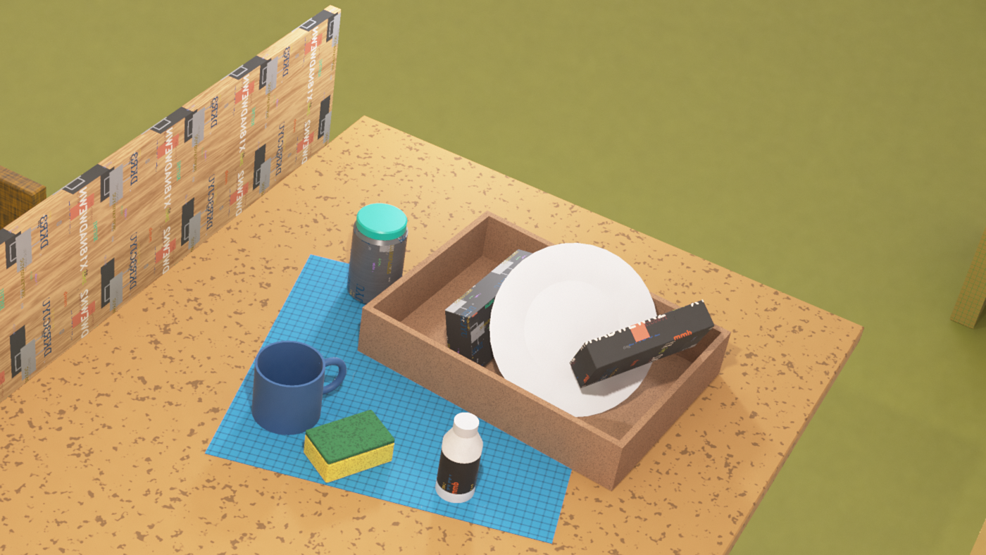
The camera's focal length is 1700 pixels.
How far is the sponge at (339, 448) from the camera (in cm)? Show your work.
Real size ≈ 10.4 cm
Opposite edges: (309, 459), (389, 432)
Size in pixels = √((389 − 309)² + (459 − 432)²) = 84 px
Distance = focal length × real size / size in pixels = 1700 × 10.4 / 84 = 210.5 cm
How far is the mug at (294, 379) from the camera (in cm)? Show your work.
Real size ≈ 11.9 cm
Opposite edges: (271, 432), (309, 346)
Size in pixels = √((309 − 271)² + (432 − 346)²) = 94 px
Distance = focal length × real size / size in pixels = 1700 × 11.9 / 94 = 215.2 cm
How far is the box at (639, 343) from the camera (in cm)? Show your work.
Real size ≈ 19.1 cm
Opposite edges: (571, 369), (711, 317)
Size in pixels = √((711 − 571)² + (369 − 317)²) = 149 px
Distance = focal length × real size / size in pixels = 1700 × 19.1 / 149 = 217.9 cm
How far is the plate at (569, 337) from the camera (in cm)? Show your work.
Real size ≈ 21.4 cm
Opposite edges: (538, 395), (614, 254)
Size in pixels = √((614 − 538)² + (395 − 254)²) = 160 px
Distance = focal length × real size / size in pixels = 1700 × 21.4 / 160 = 227.4 cm
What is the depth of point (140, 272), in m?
2.44
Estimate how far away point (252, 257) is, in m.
2.41
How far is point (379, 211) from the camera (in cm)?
232.0
